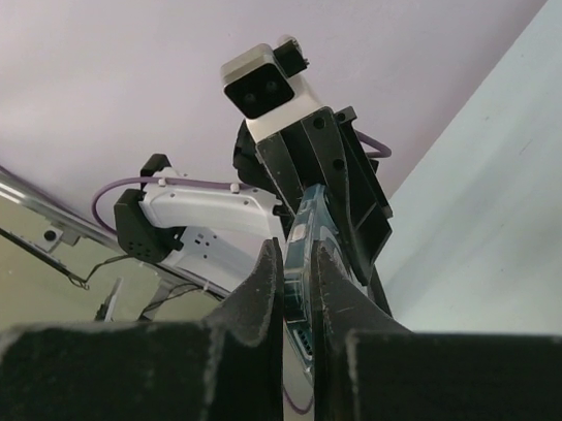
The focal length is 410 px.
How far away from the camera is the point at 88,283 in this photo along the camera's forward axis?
0.999 meters

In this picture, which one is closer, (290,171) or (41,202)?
(290,171)

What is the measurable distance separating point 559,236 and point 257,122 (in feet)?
1.163

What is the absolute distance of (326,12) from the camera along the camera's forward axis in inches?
29.60

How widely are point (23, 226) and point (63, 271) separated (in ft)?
0.431

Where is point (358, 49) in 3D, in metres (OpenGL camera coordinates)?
(0.154, 0.319, -0.780)

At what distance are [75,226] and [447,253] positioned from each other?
2.577 ft

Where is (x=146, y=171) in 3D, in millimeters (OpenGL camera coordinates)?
(-169, 49, -518)

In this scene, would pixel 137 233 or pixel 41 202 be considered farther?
pixel 41 202

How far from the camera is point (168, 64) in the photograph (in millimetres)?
795

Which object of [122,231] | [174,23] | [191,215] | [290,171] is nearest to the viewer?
[290,171]

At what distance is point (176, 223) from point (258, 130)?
23.7cm

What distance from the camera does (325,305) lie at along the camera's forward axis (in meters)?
0.084

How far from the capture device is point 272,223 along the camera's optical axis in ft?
1.432

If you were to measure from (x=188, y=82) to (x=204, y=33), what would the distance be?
0.098 m

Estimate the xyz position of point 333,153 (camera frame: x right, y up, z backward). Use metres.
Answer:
(0.035, 0.039, -0.270)

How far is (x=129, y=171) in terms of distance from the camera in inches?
35.29

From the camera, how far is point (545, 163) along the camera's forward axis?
0.492 meters

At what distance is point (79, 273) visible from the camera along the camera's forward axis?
988 millimetres

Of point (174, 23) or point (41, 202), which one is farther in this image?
point (41, 202)

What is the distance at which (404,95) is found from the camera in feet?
2.680

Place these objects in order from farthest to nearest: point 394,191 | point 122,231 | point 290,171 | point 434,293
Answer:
point 394,191 > point 434,293 > point 122,231 > point 290,171

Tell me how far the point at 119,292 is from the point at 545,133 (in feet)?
3.072
